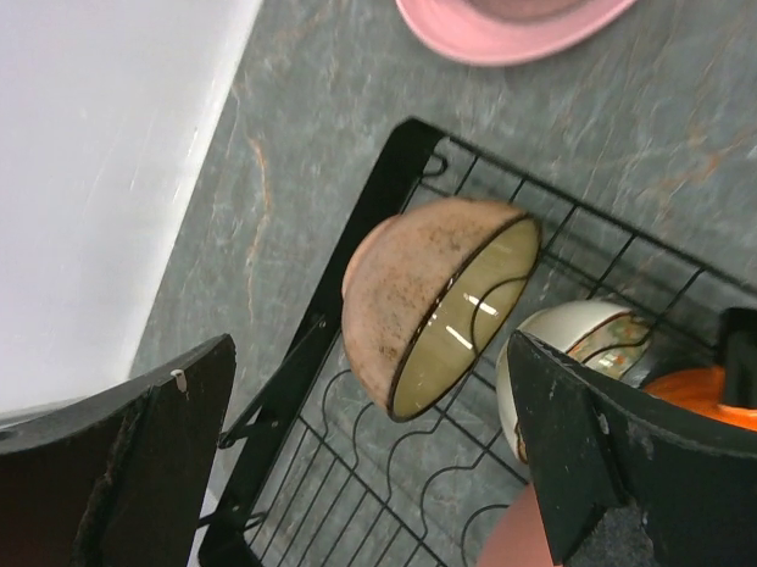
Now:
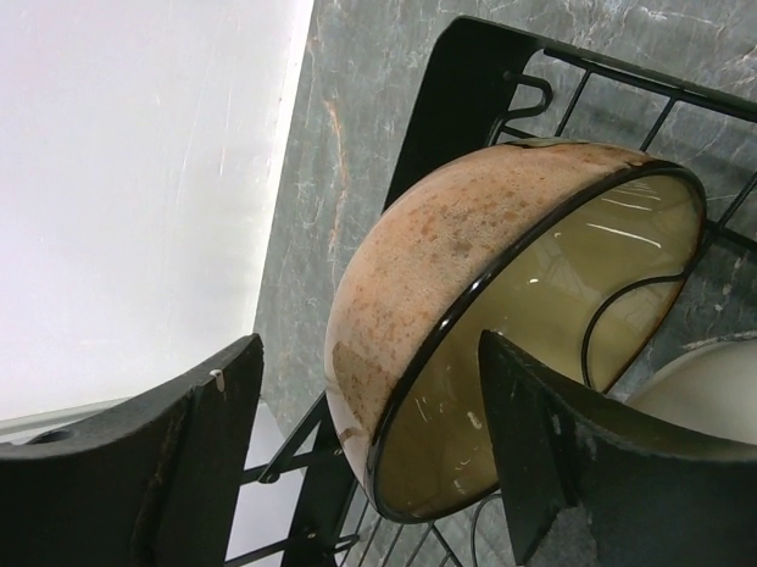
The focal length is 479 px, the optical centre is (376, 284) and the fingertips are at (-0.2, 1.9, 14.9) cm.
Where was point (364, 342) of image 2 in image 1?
[400, 295]
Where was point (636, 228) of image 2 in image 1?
[509, 248]
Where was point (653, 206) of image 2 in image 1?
[519, 237]
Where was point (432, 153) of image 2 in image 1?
[380, 194]
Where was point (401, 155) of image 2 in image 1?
[362, 193]
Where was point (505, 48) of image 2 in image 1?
[428, 136]
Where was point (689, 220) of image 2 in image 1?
[534, 245]
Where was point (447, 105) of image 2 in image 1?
[394, 165]
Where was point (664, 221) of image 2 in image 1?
[522, 245]
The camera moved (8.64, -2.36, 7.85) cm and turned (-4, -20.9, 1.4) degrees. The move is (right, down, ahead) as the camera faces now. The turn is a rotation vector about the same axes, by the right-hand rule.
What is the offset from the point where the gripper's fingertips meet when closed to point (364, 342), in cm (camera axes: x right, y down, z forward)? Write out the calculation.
Same point in image 1: (400, 295)
Lens distortion: small
Without the rotation = (400, 295) rotated by (4, 20.9, -1.4) degrees = (587, 258)
Disparity in x = 587 - 364 = 223 px
Pixels from centre = 587 - 376 = 211 px
Depth = (focal length * move right - pixels from centre * move ahead) / disparity = (479 * 8.64 - 211 * 7.85) / 223 = (4138.56 - 1656.35) / 223 = 2482.21 / 223 = 11.1 cm
Right of the camera = (x - centre x) * depth / focal length = (364 - 376) * 11.1 / 479 = -0.3 cm
Down from the camera = (y - centre y) * depth / focal length = (342 - 284) * 11.1 / 479 = 1.3 cm
Offset = (right, down, depth) - fingertips = (-0.3, 1.3, 11.1) - (-0.2, 1.9, 14.9) = (-0.1, -0.6, -3.8) cm
Between the fingers? no
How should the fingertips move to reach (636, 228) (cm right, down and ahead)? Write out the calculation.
Same point in image 1: (509, 248)
Lens distortion: small
Without the rotation = (509, 248) rotated by (4, 20.9, -1.4) degrees = (730, 197)
Disparity in x = 730 - 636 = 94 px
Pixels from centre = 730 - 376 = 354 px
Depth = (focal length * move right - pixels from centre * move ahead) / disparity = (479 * 8.64 - 354 * 7.85) / 94 = (4138.56 - 2778.9) / 94 = 1359.66 / 94 = 14.5 cm
Right of the camera = (x - centre x) * depth / focal length = (636 - 376) * 14.5 / 479 = 7.9 cm
Down from the camera = (y - centre y) * depth / focal length = (228 - 284) * 14.5 / 479 = -1.7 cm
Offset = (right, down, depth) - fingertips = (7.9, -1.7, 14.5) - (-0.2, 1.9, 14.9) = (8.1, -3.6, -0.4) cm
Between the fingers? no
